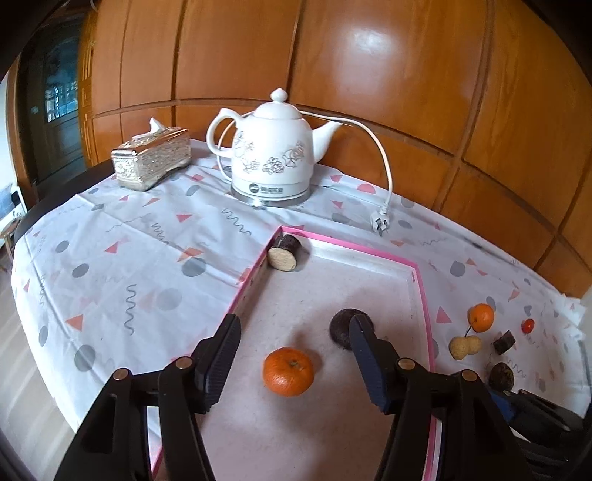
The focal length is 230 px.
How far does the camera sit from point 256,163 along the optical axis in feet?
1.087

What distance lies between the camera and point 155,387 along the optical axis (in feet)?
0.207

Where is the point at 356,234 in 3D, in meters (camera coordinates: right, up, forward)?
(0.091, 0.034, 0.322)

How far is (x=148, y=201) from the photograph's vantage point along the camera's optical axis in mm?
360

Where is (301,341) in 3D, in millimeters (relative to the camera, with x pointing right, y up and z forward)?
(7, -78, 202)

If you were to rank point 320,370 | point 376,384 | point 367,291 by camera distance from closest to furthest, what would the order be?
point 376,384
point 320,370
point 367,291

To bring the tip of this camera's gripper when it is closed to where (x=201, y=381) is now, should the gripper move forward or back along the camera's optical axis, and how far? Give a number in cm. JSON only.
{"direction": "back", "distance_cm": 6.2}

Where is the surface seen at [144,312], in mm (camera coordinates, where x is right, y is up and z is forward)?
(-159, -57, 199)

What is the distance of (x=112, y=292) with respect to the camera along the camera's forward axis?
0.673 feet

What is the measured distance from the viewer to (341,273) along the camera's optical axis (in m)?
0.276

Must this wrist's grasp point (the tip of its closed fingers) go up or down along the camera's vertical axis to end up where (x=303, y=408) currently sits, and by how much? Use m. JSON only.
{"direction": "down", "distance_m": 0.086}

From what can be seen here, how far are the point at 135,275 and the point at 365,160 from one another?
0.468 metres

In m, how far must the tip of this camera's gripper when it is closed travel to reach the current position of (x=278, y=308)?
0.099

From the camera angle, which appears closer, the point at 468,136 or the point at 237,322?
the point at 237,322

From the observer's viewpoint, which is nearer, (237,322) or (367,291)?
(237,322)

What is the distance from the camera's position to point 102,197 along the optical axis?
0.360 meters

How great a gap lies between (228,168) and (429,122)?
43.8 cm

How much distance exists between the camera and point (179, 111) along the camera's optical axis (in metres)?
0.520

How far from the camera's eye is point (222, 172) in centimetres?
43.3

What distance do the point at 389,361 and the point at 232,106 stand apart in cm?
60.9

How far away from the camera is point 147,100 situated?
51.9 cm

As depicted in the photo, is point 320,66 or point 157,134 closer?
point 320,66

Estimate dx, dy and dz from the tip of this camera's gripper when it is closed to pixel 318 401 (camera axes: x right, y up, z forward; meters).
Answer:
(0.021, -0.083, 0.030)

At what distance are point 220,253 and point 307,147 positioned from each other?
0.719 feet

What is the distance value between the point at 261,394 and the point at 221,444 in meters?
0.056

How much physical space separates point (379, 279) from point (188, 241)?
0.260 metres

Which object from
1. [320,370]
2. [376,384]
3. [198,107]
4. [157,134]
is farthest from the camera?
[198,107]
